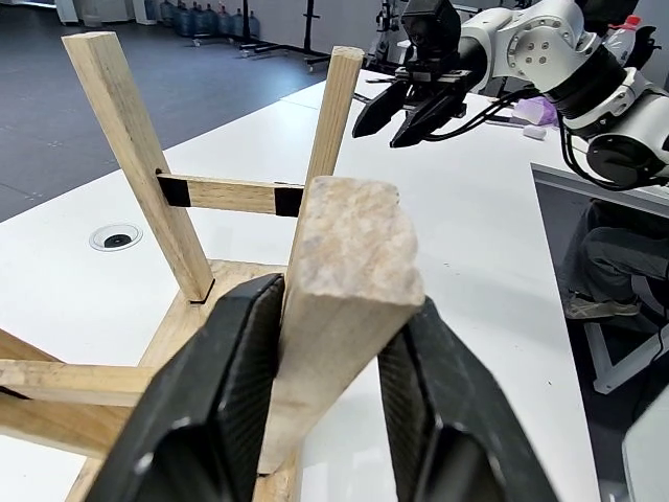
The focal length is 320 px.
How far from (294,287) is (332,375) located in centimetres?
3.3

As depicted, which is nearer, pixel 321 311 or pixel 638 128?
pixel 321 311

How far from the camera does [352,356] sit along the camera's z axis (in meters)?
0.076

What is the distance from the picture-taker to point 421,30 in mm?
262

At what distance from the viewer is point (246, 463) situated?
0.066m

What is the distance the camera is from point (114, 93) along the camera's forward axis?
0.183 meters

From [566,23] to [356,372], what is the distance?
376mm

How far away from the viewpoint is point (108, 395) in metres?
0.125

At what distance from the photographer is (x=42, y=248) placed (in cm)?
37.6

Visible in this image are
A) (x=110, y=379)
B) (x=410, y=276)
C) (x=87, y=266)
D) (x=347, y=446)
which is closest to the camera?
(x=410, y=276)

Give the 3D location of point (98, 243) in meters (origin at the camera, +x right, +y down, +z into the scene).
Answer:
(-0.297, -0.031, 0.399)

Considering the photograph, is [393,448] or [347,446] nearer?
[393,448]

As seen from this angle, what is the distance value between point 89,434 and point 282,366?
14.8 cm

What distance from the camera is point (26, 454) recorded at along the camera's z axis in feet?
0.726

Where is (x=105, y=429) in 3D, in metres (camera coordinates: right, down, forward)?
(-0.122, 0.086, 0.168)

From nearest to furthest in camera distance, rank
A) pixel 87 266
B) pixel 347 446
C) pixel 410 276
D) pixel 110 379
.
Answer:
pixel 410 276 < pixel 110 379 < pixel 347 446 < pixel 87 266

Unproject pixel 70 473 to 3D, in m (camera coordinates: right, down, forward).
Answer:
(-0.185, 0.143, 0.218)

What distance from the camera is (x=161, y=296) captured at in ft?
1.143

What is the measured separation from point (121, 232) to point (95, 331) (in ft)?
0.537

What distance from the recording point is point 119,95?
187 mm

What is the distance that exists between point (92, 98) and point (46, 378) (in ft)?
0.506

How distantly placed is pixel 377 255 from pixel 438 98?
0.975ft

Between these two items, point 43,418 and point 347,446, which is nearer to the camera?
point 43,418
